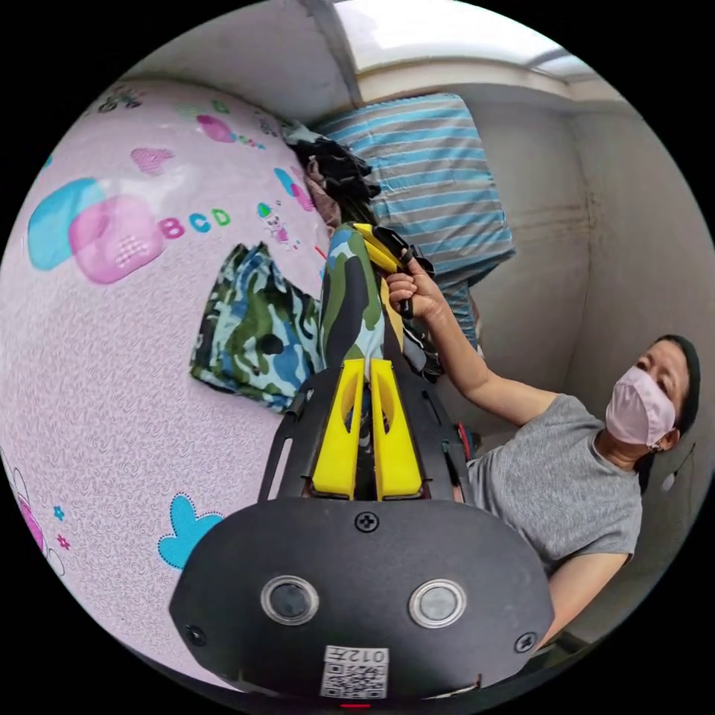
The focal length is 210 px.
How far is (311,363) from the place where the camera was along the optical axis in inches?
16.44

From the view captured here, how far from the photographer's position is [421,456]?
0.228 ft

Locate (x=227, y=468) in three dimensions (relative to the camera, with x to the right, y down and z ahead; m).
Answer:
(-0.180, 0.143, 0.231)

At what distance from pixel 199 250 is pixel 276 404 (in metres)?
0.288

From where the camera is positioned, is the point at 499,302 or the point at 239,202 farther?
the point at 499,302

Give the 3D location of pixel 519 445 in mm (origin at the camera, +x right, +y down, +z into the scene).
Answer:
(341, 175, 350)

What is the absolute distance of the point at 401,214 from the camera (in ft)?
3.534

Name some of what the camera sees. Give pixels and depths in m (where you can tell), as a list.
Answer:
- pink patterned mat [112,357]
- camouflage pants [257,328]: 0.318 m

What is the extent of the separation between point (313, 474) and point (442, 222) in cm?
148.2

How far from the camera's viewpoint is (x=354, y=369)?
114 millimetres

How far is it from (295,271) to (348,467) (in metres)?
0.556

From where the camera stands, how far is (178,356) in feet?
0.685

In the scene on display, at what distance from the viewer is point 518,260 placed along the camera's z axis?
65.45 inches

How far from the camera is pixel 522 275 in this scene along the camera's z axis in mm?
1758

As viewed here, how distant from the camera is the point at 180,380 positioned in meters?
0.206

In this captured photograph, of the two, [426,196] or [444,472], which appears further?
[426,196]

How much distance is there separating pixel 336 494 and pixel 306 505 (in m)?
0.014

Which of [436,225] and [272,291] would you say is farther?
[436,225]
